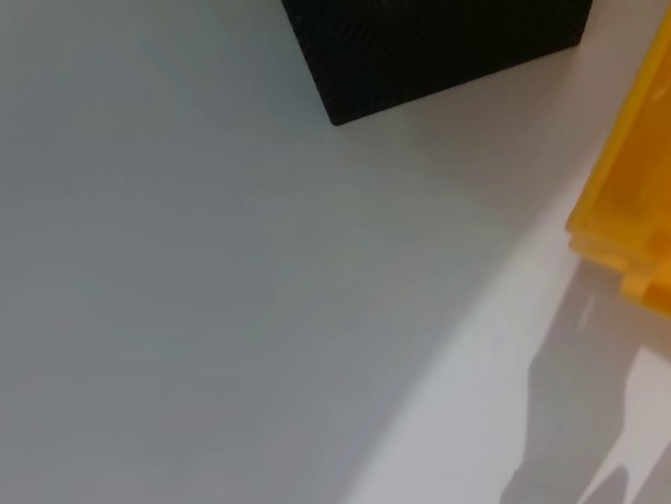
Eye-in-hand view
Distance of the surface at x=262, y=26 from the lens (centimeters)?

Roughly 23.8 centimeters.

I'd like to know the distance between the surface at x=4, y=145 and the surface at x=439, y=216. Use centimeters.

Looks like 12.8 centimeters.

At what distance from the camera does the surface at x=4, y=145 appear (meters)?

Roughly 0.240 meters from the viewpoint.

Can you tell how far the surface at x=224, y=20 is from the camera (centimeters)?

Depth: 24.0 centimeters.

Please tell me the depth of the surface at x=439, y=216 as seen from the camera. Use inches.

8.5 inches.

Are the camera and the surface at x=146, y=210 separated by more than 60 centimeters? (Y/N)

N

